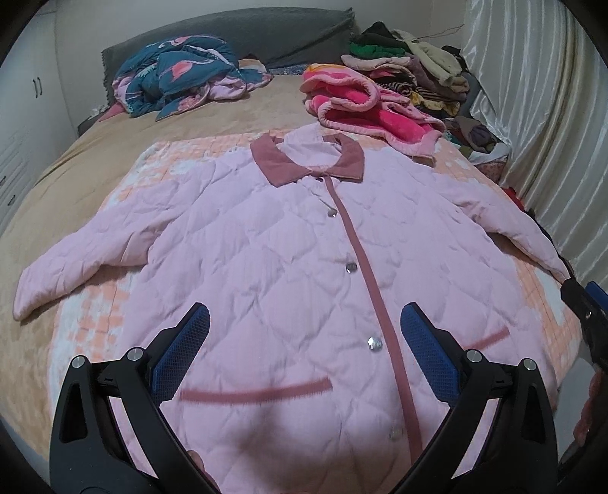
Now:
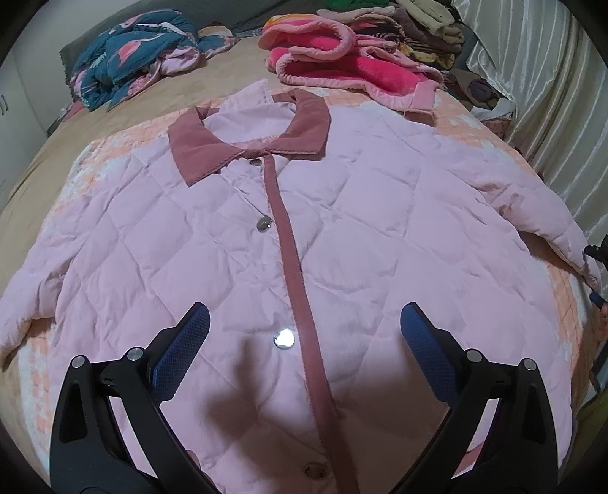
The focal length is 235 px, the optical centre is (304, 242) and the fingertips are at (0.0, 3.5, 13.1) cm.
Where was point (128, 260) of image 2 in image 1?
[234, 224]
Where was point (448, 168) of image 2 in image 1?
[440, 192]
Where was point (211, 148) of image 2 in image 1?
[289, 165]
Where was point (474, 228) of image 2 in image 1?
[454, 226]
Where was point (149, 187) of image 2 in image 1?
[242, 184]
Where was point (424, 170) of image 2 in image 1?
[423, 193]
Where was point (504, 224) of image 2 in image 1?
[474, 225]
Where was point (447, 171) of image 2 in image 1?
[439, 194]
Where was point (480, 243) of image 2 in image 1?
[457, 235]
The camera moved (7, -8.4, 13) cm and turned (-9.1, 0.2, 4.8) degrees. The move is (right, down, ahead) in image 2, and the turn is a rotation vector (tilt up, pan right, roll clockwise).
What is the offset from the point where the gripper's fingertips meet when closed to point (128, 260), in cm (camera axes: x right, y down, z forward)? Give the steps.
In image 1: (234, 224)
Lens distortion: too large to triangulate
Estimated depth ≈ 18.3 cm
Right of the camera ≈ -17.3 cm
Down from the camera ≈ 1.8 cm
Offset = (right, down, depth) - fingertips = (-17.3, 1.8, 18.3) - (0.0, 3.5, 13.1) = (-17.3, -1.7, 5.2) cm
Is that point where the fingertips would close? no
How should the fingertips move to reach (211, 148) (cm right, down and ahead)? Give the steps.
In image 1: (289, 165)
Lens distortion: too large to triangulate
Estimated depth ≈ 25.4 cm
Right of the camera ≈ -11.3 cm
Down from the camera ≈ -11.5 cm
Offset = (right, down, depth) - fingertips = (-11.3, -11.5, 25.4) - (0.0, 3.5, 13.1) = (-11.3, -15.0, 12.3) cm
Is that point where the fingertips would close? no
